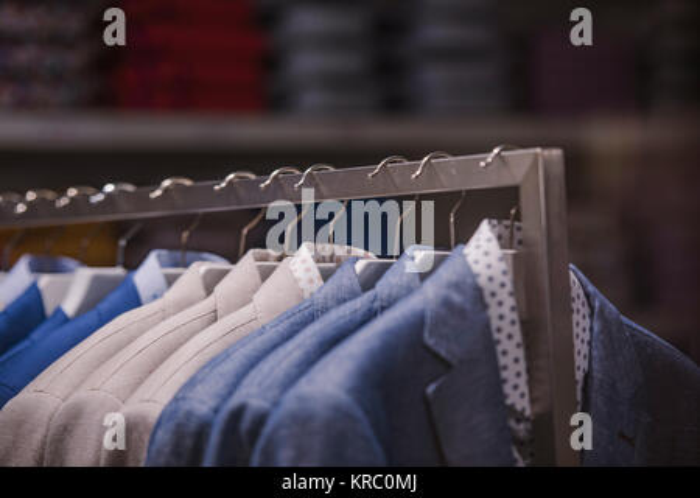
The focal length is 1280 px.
Give your best guess for how wide the jacket lapel at (464, 369) is. Answer in cm. No need to be exact.
Answer:
10
Can you tell how far the jacket sleeve at (318, 433) is from the camera? Answer in cm. No need to be exact.
Answer:
168
Please determine how far apart the silver hanger at (381, 265) and the grey suit jacket at (137, 368) are. Answer in cm. No need to be exact.
Answer:
41
